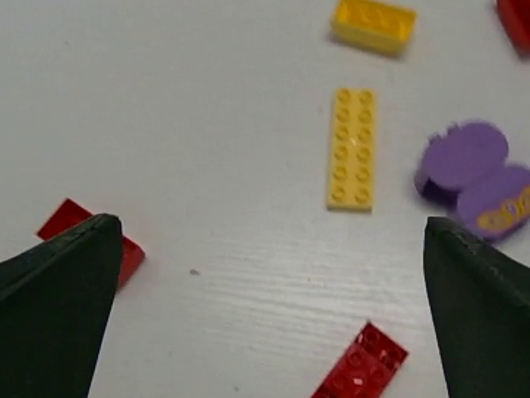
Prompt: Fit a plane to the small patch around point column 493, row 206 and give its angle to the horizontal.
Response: about 0 degrees

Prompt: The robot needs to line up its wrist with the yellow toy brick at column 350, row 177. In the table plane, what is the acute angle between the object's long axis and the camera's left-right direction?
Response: about 84 degrees

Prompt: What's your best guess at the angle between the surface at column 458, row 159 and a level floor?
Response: about 1 degree

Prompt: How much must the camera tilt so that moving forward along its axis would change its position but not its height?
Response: about 68 degrees

